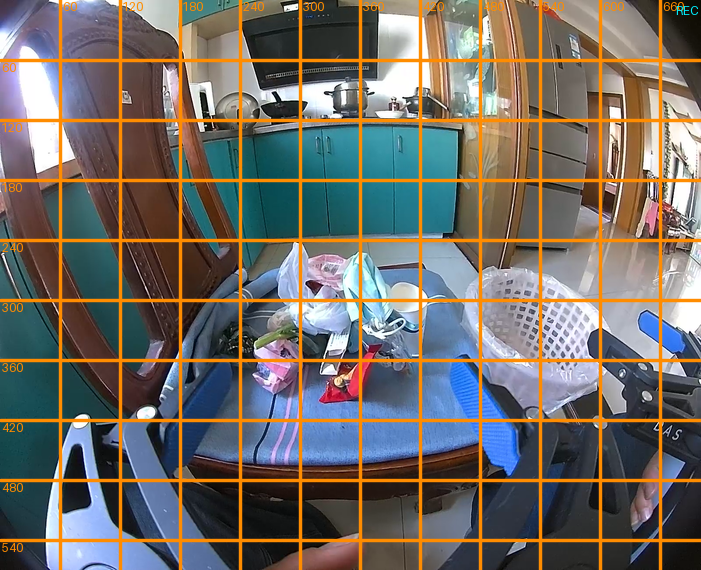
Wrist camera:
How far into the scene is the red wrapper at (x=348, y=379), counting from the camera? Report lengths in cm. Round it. Depth: 28 centimeters.
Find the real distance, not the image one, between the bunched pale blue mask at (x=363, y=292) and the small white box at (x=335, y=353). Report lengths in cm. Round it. They're about 8 centimeters apart.
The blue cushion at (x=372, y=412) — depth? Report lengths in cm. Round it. Looks like 29 centimeters.
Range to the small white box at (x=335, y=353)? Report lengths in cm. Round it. Around 30 centimeters.
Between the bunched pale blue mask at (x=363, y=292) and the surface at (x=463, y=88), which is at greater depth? The surface at (x=463, y=88) sits farther back.
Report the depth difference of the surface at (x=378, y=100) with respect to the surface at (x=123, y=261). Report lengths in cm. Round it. The surface at (x=378, y=100) sits 149 centimeters further back.
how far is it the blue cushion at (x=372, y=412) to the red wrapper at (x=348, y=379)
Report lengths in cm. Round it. Just about 5 centimeters.
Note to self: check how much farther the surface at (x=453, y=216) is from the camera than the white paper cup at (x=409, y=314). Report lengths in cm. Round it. 139 centimeters behind.
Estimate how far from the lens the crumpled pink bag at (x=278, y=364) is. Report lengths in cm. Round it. That's 31 centimeters.
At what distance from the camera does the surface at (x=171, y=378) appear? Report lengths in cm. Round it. It's 24 centimeters away.
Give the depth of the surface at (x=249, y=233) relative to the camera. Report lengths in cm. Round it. It's roughly 145 centimeters from the lens.
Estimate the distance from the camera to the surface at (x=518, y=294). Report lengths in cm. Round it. About 44 centimeters from the camera.
